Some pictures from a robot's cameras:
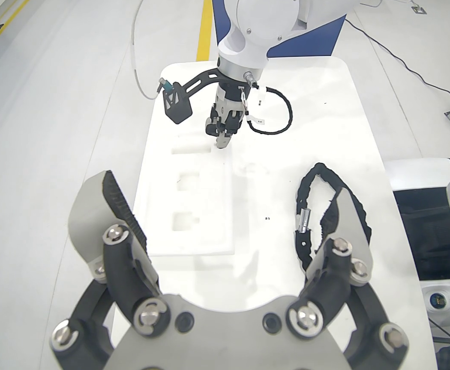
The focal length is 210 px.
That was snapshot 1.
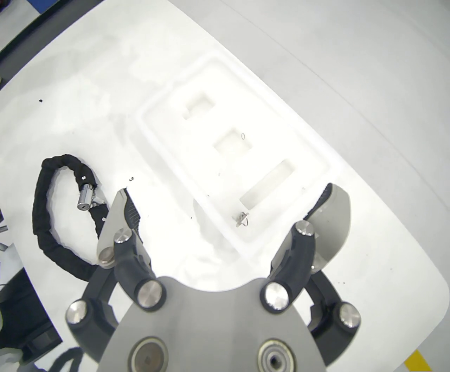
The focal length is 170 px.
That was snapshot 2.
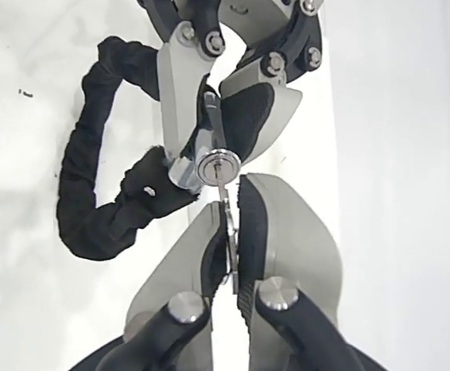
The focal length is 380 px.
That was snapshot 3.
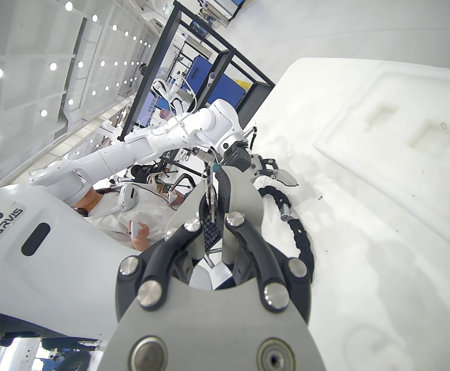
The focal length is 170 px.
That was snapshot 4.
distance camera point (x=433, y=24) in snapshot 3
1.8 m

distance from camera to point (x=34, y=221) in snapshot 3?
0.4 m

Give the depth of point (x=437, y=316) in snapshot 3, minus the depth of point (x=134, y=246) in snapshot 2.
1.7 m

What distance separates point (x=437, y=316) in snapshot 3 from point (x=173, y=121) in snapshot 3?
2.0 m

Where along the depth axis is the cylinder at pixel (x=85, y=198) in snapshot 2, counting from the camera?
0.3 m

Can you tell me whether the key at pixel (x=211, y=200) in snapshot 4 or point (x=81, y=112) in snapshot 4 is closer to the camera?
The key at pixel (x=211, y=200) in snapshot 4

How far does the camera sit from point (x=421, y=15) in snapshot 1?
1.6 m

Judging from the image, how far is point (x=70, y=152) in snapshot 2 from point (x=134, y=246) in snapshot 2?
0.4 m

